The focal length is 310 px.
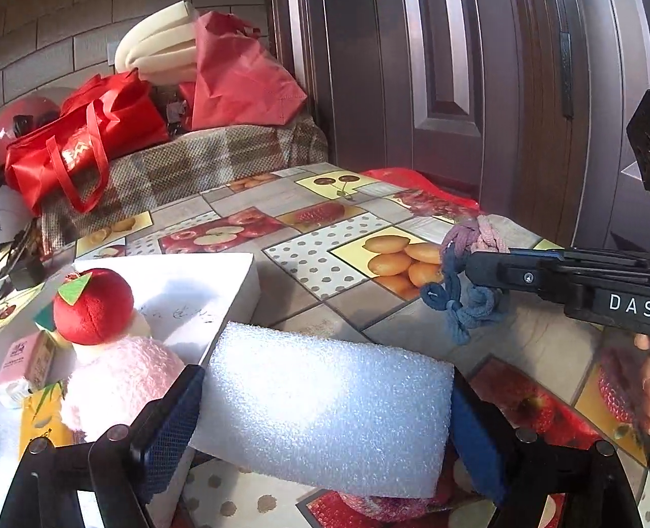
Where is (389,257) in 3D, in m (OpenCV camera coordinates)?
(0.067, -0.008, 0.321)

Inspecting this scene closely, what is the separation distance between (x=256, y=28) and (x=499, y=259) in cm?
103.6

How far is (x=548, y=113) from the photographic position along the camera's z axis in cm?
34.9

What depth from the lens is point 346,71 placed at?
719 millimetres

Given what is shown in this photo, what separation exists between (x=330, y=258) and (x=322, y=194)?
201 mm

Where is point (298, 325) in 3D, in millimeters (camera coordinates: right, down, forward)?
(-21, 47, 239)

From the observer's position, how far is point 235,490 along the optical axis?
0.405 ft

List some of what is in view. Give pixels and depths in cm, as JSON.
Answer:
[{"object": "white box", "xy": [202, 282], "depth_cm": 27.5}]

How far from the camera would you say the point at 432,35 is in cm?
58.6

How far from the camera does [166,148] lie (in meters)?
0.60

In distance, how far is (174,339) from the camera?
0.23 metres

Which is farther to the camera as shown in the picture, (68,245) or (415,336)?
(68,245)

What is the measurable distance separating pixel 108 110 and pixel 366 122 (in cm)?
65.5

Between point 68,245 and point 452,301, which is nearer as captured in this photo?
point 452,301

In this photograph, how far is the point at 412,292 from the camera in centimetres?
26.7

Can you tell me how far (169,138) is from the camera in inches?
25.29

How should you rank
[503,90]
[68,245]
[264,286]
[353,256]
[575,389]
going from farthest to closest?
[503,90], [68,245], [353,256], [264,286], [575,389]
